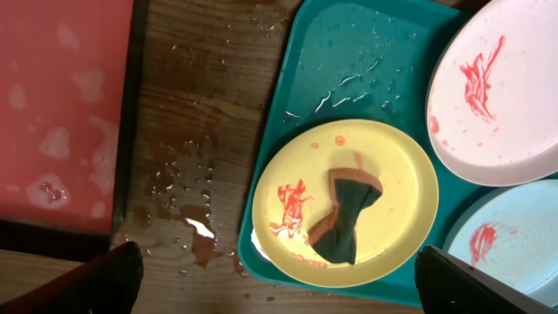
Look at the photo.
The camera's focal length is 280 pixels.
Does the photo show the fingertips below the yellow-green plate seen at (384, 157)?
Yes.
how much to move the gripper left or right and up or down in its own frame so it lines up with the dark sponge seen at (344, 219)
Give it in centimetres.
To line the gripper up with the dark sponge seen at (344, 219) in its own frame, it should move 6 centimetres right and 10 centimetres down.
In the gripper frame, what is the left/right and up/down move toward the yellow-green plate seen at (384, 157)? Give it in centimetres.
To line the gripper up with the yellow-green plate seen at (384, 157) in its own frame, it should move 10 centimetres right and 5 centimetres down.
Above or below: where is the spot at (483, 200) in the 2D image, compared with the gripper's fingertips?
In the 2D image, the spot at (483, 200) is above the gripper's fingertips.
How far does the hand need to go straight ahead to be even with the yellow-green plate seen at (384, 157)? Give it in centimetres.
The yellow-green plate seen at (384, 157) is 18 centimetres ahead.
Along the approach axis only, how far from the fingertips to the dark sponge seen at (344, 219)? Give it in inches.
About 6 inches, forward only.
